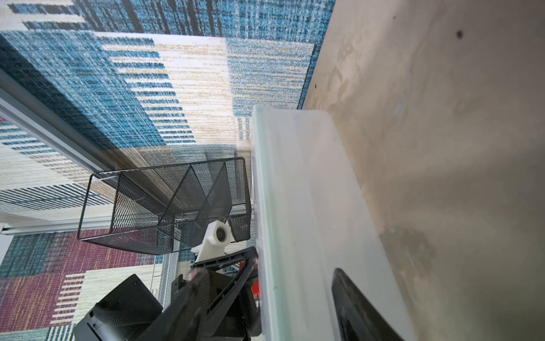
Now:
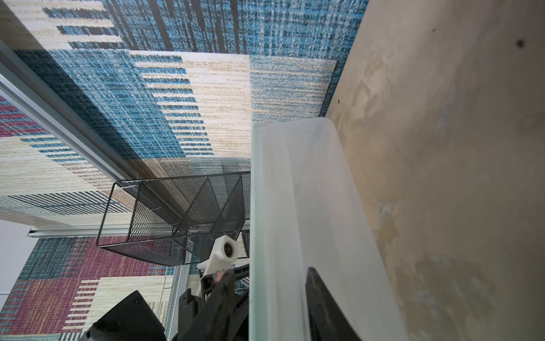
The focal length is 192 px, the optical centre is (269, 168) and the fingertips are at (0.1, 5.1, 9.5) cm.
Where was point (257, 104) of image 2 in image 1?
[236, 89]
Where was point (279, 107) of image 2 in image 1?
[259, 92]
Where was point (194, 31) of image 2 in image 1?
[164, 11]
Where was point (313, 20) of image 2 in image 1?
[289, 1]
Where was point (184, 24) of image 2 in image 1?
[153, 3]
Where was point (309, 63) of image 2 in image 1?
[287, 46]
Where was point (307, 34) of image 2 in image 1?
[283, 16]
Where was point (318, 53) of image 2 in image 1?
[296, 36]
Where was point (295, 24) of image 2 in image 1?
[271, 5]
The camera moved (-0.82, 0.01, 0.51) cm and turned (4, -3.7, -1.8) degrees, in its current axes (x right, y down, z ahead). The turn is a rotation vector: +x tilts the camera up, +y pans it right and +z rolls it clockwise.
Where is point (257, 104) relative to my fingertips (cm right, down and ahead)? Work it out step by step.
Match in image 1: (236, 89)
Lens distortion: small
Without the rotation = (236, 89) rotated by (-4, 3.7, 1.8) degrees = (252, 104)
Parallax in x = 252 - 257 = -5 px, too small to triangulate
Estimated depth ~ 30.3 cm
Right of the camera ~ -2.0 cm
Down from the camera ~ -9.4 cm
Offset = (right, down, depth) - fingertips = (-2.0, -9.4, 30.3) - (0.1, 5.1, 9.5) = (-2.1, -14.5, 20.8) cm
If I closed now, would that point be between the fingertips? no
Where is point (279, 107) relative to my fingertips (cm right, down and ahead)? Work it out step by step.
Match in image 1: (259, 92)
Lens distortion: small
Without the rotation = (259, 92) rotated by (-4, 3.7, 1.8) degrees = (274, 107)
Parallax in x = 274 - 279 = -5 px, too small to triangulate
Estimated depth ~ 30.6 cm
Right of the camera ~ 1.6 cm
Down from the camera ~ -9.2 cm
Offset = (right, down, depth) - fingertips = (1.6, -9.2, 30.6) - (0.1, 5.1, 9.5) = (1.5, -14.3, 21.1) cm
If I closed now, would that point be between the fingertips? no
